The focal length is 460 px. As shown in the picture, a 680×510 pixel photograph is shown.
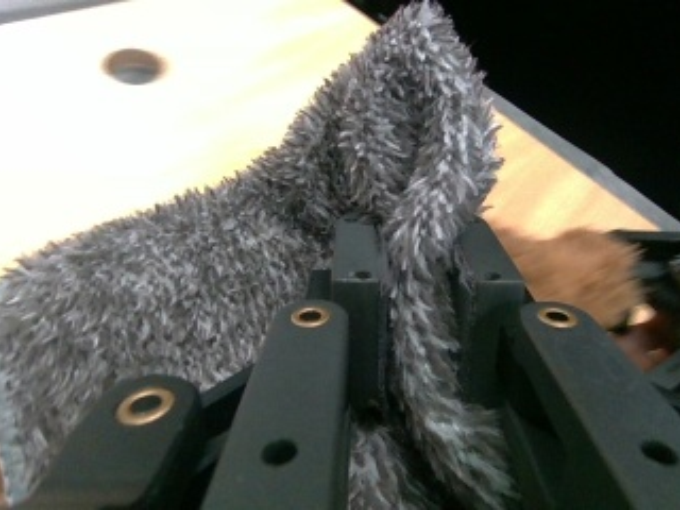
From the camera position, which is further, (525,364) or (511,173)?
(511,173)

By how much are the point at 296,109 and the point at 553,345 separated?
356 mm

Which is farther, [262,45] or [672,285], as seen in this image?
[262,45]

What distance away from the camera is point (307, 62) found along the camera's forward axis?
0.43m

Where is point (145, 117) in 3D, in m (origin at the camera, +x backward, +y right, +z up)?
(-0.352, -0.142, 0.101)

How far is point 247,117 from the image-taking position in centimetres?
37.2

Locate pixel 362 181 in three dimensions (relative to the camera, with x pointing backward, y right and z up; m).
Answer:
(-0.116, 0.006, 0.018)

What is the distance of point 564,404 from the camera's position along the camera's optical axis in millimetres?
56

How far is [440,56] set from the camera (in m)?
0.10

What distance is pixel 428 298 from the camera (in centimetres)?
9.1

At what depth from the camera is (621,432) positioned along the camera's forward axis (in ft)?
0.16

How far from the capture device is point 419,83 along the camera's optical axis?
108mm

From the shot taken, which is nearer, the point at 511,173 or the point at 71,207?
the point at 71,207

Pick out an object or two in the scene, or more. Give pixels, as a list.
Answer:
- toy [568,268]
- cloth [192,264]

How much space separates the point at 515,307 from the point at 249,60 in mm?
398

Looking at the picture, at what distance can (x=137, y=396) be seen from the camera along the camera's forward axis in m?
0.06
